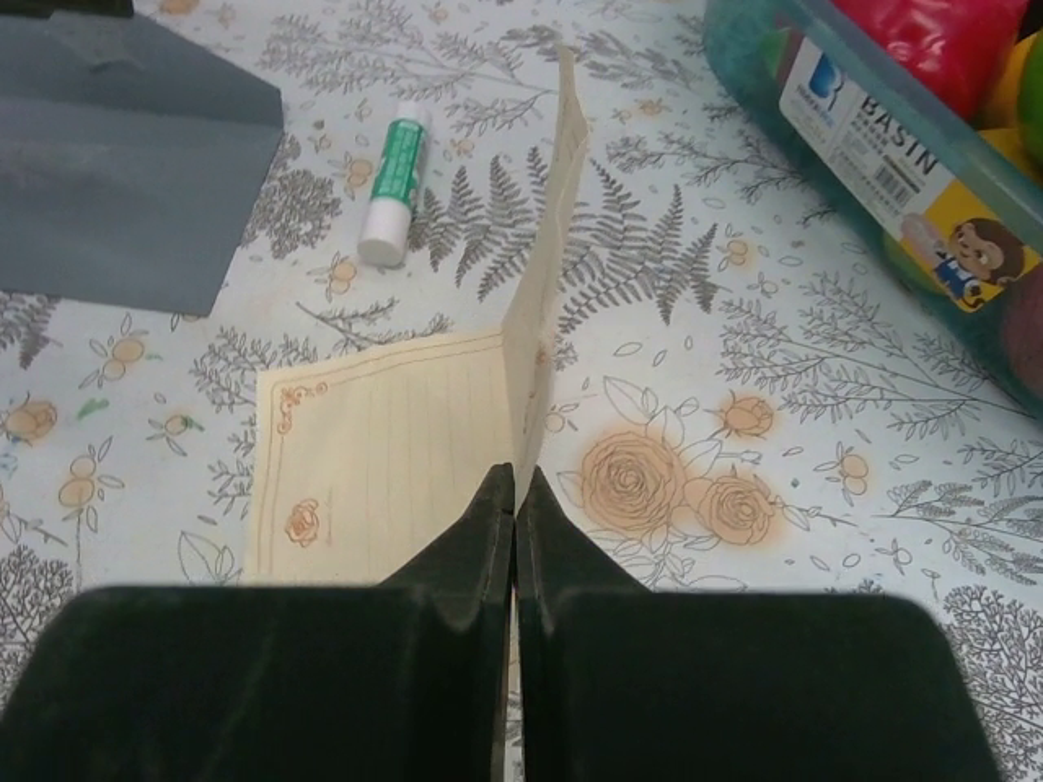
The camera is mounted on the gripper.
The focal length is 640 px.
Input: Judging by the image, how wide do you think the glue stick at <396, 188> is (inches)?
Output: about 0.7 in
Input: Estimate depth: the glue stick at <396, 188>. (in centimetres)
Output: about 27.8 cm
